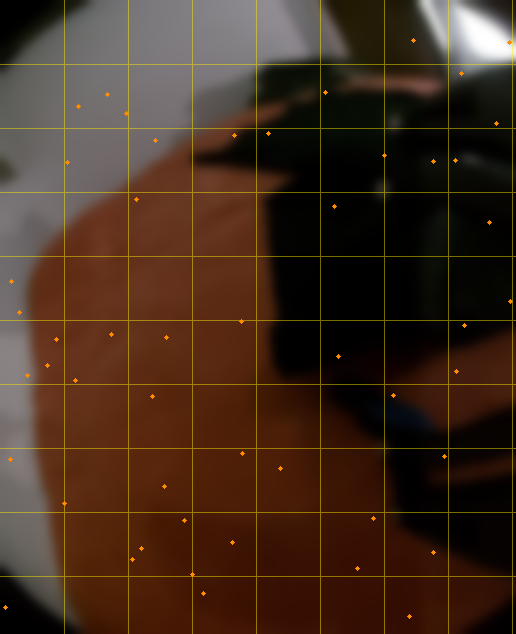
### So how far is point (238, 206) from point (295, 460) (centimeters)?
22.8cm

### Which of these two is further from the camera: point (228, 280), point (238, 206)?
point (238, 206)

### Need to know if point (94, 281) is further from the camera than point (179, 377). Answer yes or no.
yes

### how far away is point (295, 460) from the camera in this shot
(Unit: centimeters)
10.1cm

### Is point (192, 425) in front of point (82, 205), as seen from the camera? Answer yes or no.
yes

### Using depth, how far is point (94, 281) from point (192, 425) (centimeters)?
29.5cm

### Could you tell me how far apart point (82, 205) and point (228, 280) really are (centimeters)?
94.0cm

